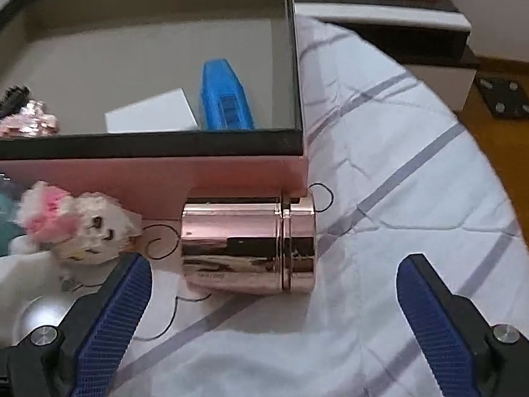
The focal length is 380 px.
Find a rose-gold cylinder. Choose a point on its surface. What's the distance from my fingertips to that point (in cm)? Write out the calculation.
Where the fingertips would meet: at (274, 264), depth ≈ 12.9 cm
Rose-gold cylinder: at (249, 245), depth ≈ 13.9 cm
Forward = object depth - fingertip depth = 13.9 - 12.9 = 1.0 cm
Right of the fingertips ≈ -0.9 cm
Down from the fingertips ≈ -0.5 cm
Distance = √(forward² + right² + down²) = √(1.0² + (-0.9)² + (-0.5)²) = 1.4 cm
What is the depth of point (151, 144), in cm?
15.1
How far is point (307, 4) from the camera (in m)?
1.02
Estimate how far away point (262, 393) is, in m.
0.13
